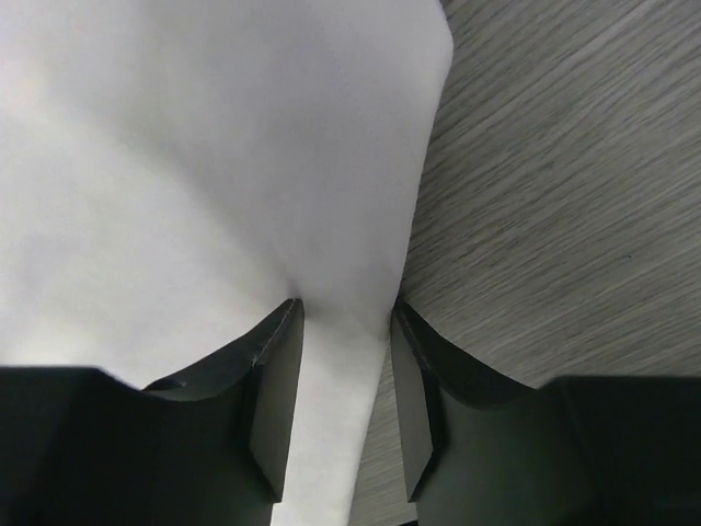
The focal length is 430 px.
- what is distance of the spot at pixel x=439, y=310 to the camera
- 15.0 centimetres
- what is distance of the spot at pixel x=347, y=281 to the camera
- 14.6 centimetres
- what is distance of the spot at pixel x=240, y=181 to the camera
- 13.2 centimetres
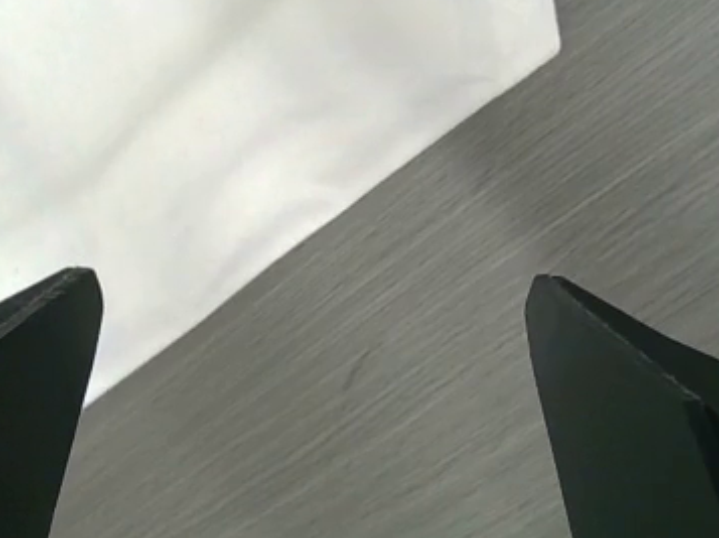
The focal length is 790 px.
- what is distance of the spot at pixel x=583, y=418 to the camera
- 12.2 centimetres
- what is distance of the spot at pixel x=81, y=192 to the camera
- 35.6 centimetres
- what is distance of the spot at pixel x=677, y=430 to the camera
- 9.1 centimetres
